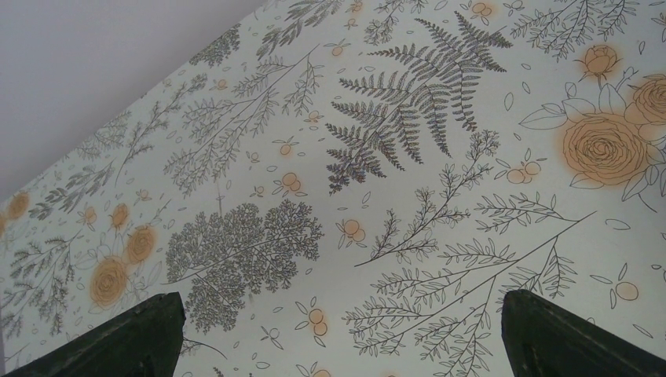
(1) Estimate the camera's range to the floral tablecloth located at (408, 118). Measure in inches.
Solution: approx. 9.2 in
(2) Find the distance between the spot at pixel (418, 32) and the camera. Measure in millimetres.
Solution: approx. 248 mm
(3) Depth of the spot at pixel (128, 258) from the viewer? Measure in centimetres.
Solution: approx. 27.8 cm
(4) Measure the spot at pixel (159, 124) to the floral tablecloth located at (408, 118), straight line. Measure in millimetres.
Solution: approx. 223 mm
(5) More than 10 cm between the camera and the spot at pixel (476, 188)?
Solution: yes
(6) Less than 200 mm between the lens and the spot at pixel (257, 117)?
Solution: no
